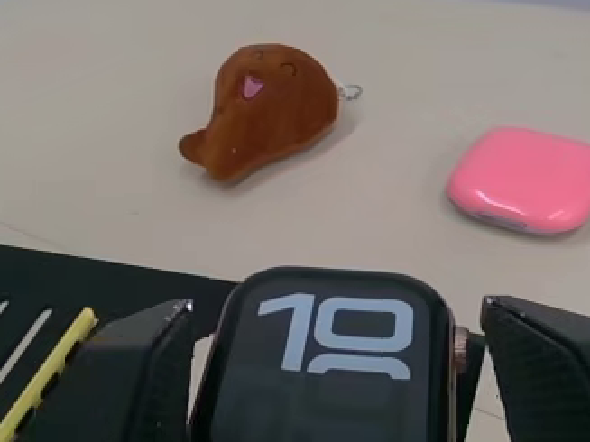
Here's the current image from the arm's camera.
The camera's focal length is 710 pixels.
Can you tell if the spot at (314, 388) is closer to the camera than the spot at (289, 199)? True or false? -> true
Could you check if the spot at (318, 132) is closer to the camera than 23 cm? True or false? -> false
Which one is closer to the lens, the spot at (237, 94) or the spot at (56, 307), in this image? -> spot at (56, 307)
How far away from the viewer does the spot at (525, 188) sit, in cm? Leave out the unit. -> 38.6
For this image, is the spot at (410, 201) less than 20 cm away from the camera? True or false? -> false
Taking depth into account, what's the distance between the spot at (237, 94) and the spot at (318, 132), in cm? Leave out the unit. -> 5.9
